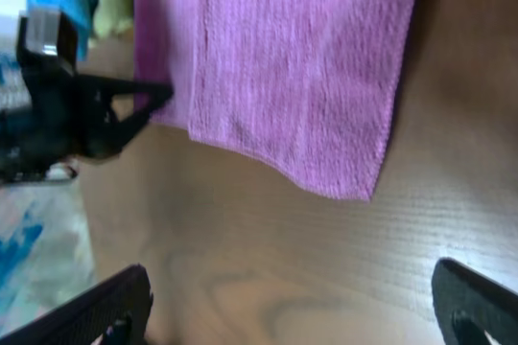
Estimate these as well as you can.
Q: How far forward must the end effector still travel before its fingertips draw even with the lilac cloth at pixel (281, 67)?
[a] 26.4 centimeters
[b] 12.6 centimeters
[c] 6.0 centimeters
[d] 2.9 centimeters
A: b
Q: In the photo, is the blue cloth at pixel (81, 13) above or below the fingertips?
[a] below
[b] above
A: b
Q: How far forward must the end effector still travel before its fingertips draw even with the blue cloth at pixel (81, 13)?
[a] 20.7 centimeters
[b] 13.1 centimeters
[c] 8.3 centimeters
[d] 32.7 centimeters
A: d
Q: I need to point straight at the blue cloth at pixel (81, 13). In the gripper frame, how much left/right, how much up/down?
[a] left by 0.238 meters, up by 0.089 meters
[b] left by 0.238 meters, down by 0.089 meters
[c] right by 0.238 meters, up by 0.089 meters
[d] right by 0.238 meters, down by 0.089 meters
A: a
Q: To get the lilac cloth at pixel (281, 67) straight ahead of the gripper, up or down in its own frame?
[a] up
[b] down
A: a
